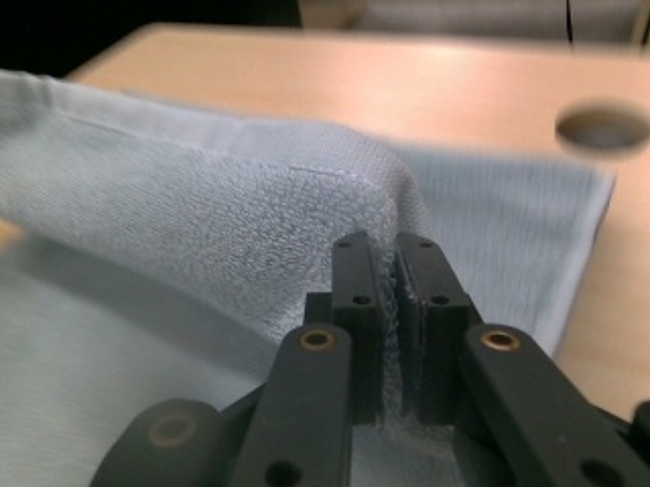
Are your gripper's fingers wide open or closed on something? Closed on something
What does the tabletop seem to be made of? It seems to be made of light-coloured wood or a wood-look laminate.
Which is farther from the spot the photo was taken from, pixel 561,309 or the towel at pixel 218,214? Pixel 561,309
Report the depth value at pixel 555,307. Report lengths in mm. 182 mm
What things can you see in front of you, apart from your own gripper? A pale blue-grey towel and a light wood-coloured table with a round hole
